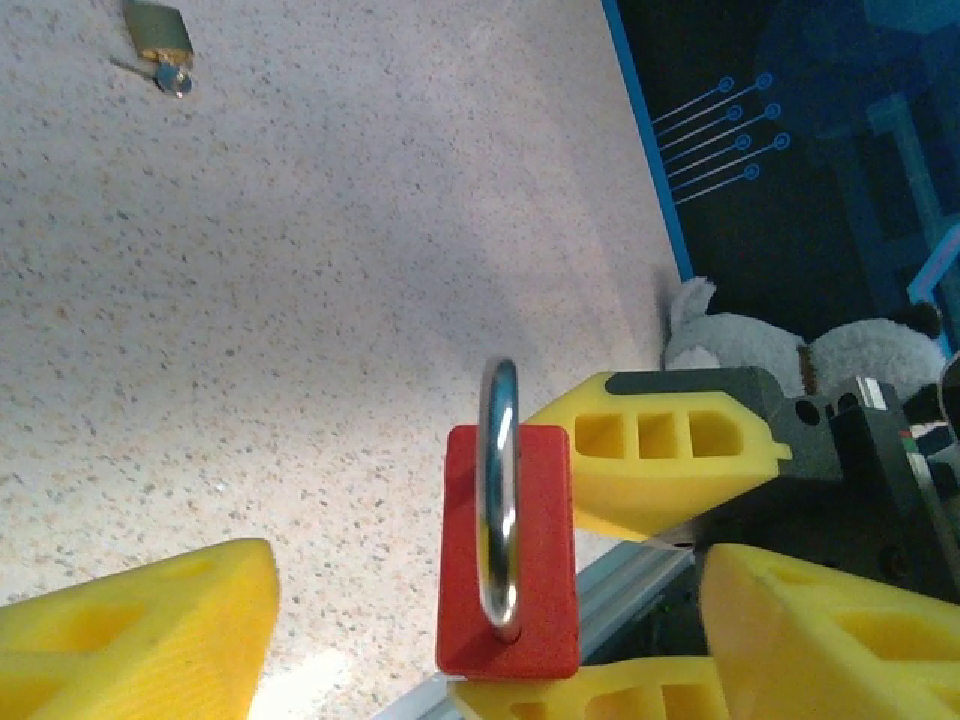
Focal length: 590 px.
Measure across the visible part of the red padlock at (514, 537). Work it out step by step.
True size ≈ 2.0 cm
Edges: (443, 537), (572, 537)
Size in the image = 572 − 443 = 129 px
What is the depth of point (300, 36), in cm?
35.2
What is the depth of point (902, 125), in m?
0.58
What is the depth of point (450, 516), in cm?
9.2
